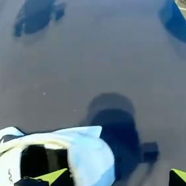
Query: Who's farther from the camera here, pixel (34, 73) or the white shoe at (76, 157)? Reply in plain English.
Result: Between the white shoe at (76, 157) and pixel (34, 73), the one that lies farther from the camera is pixel (34, 73).
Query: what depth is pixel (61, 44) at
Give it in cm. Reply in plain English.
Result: The distance between the lens and pixel (61, 44) is 25.1 cm.
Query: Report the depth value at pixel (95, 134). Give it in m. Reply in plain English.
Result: The distance between the lens and pixel (95, 134) is 0.185 m.
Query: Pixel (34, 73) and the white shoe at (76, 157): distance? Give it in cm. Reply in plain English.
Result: As the crow flies, pixel (34, 73) to the white shoe at (76, 157) is 19.3 cm.
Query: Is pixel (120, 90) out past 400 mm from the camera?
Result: Nope
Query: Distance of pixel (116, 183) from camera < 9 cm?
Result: Nope
